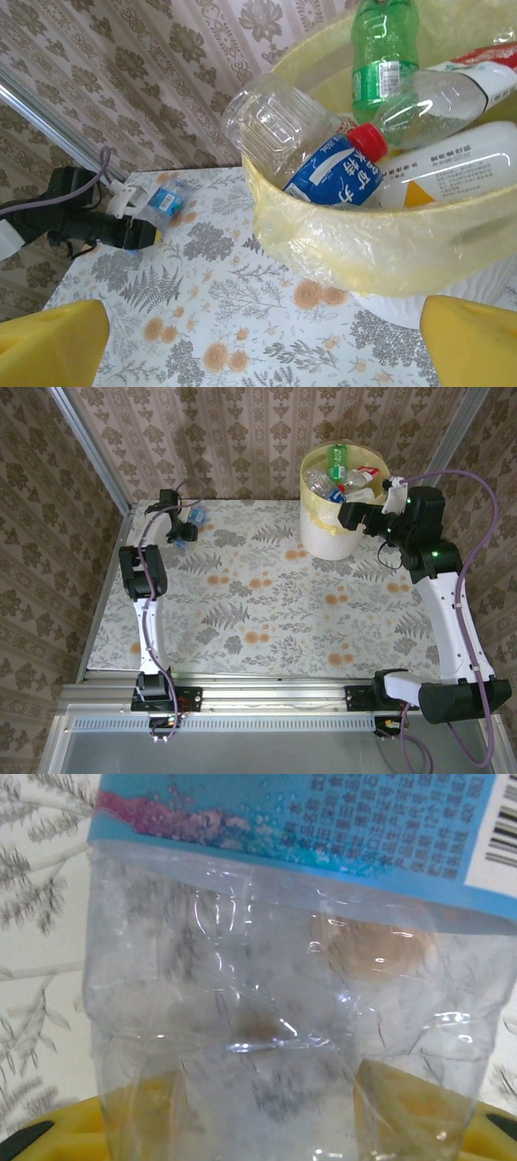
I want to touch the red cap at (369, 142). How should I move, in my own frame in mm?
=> My fingers reach the red cap at (369, 142) once I move 82 millimetres to the right, 6 millimetres up and 161 millimetres forward.
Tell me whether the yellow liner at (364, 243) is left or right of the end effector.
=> The side of the gripper that the yellow liner at (364, 243) is on is the right.
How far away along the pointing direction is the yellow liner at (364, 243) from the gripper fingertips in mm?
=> The forward distance from the fingertips along the gripper's axis to the yellow liner at (364, 243) is 86 millimetres.
